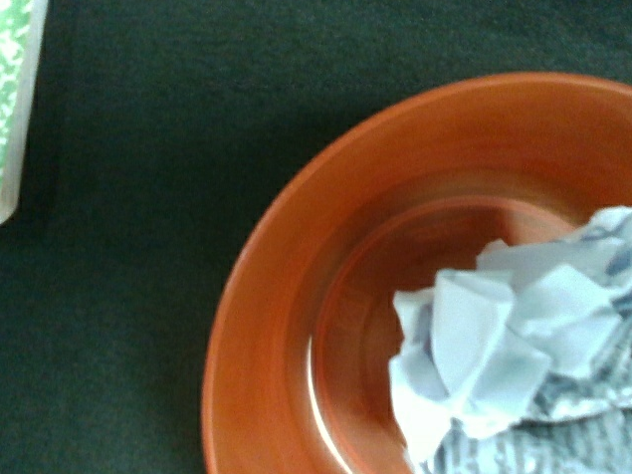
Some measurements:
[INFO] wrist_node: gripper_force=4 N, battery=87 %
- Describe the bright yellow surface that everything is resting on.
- The surface isn't bright yellow; it is very dark, almost black.
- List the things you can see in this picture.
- orange bowl, crumpled paper, part of a green-and-white object with a pale edge
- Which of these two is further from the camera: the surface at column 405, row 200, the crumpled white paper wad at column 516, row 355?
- The surface at column 405, row 200.
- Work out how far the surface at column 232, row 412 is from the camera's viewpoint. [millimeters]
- 117 millimeters.
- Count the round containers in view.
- There is one round container, partly cut off by the frame.
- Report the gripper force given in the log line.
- 4 N
